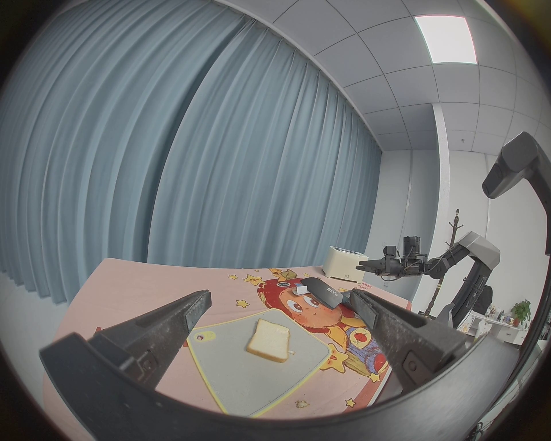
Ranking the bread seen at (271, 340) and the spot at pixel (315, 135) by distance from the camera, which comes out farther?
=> The spot at pixel (315, 135) is deeper.
